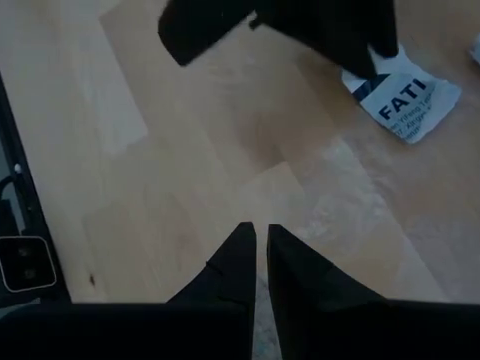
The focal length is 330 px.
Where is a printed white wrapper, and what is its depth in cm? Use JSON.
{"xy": [408, 99], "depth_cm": 21.5}
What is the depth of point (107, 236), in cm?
26.4
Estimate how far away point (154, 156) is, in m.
0.266
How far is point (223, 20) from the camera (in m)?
0.134
